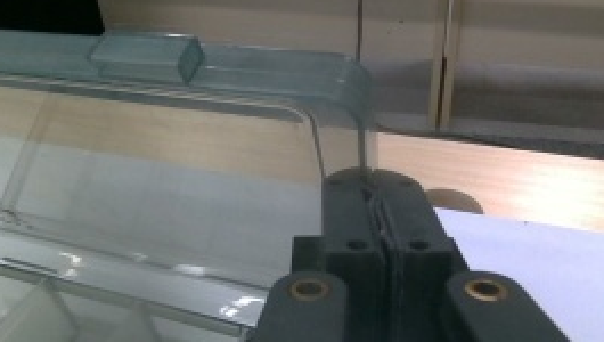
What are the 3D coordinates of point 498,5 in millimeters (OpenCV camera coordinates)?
(510, -429, 1269)

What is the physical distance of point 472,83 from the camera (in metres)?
1.535

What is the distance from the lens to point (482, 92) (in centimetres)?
154.7

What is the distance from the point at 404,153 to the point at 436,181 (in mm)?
39

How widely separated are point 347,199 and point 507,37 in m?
1.384

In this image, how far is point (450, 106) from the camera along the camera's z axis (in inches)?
58.16

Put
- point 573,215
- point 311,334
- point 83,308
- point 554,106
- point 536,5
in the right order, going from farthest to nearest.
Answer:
point 554,106, point 536,5, point 573,215, point 83,308, point 311,334

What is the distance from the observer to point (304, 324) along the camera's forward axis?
0.206ft

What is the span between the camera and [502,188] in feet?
1.111

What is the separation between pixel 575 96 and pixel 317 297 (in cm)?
167.4

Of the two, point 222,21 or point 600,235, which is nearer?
point 600,235

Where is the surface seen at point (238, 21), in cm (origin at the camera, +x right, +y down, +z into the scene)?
(-18.4, -43.5, 145.8)

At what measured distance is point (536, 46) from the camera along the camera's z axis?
131.0 cm

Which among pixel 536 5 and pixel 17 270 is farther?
pixel 536 5

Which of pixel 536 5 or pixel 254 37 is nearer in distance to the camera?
pixel 536 5

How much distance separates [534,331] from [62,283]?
216mm

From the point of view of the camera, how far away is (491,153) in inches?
14.58

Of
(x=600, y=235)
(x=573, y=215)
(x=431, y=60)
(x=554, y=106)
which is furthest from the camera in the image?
(x=554, y=106)

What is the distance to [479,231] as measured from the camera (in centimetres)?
28.0

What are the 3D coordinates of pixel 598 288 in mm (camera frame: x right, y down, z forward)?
(150, 59, 242)

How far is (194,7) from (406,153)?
1.243 meters

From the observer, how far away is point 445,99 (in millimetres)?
1468

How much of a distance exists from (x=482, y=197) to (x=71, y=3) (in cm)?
120.2
